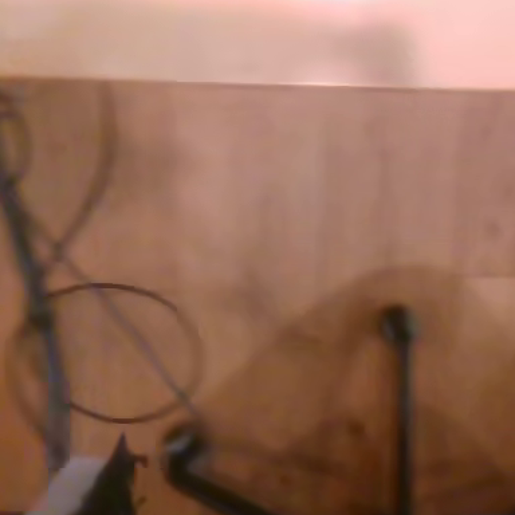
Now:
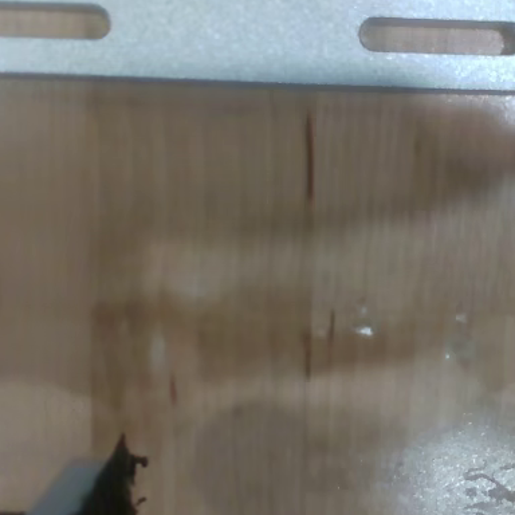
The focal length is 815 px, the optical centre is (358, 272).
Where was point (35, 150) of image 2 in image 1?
out of view
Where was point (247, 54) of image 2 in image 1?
out of view
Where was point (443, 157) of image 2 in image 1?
out of view
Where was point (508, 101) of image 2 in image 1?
out of view
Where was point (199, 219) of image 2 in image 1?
out of view
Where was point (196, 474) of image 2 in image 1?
out of view
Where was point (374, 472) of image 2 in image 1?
out of view
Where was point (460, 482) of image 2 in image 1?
out of view
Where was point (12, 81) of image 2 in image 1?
out of view
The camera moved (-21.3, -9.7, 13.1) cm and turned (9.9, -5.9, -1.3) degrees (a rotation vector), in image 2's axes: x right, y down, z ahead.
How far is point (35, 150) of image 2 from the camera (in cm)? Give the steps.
Match in image 1: out of view, so can't triangulate
Estimated depth ~ 14.9 cm
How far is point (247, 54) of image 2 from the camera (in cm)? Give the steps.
Match in image 1: out of view, so can't triangulate
Estimated depth ~ 14.5 cm
